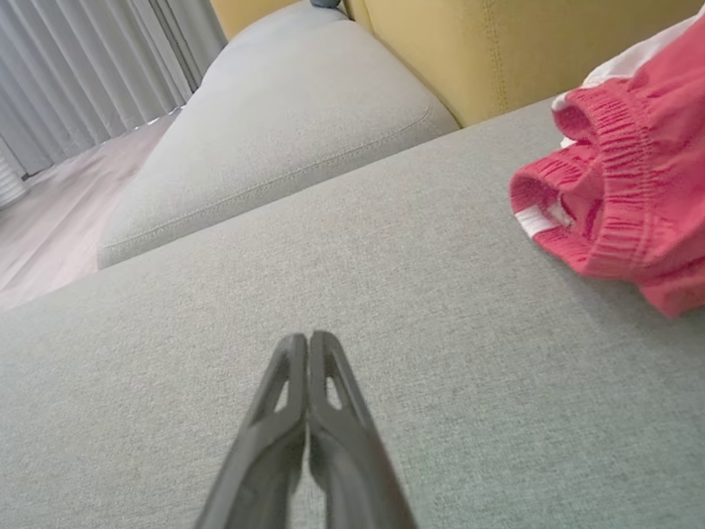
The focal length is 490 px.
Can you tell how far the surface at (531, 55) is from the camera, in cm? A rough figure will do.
56
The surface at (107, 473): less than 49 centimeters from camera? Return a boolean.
true
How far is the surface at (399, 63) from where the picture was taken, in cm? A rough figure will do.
94
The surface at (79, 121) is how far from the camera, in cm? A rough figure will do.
365
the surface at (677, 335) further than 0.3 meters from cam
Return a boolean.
false
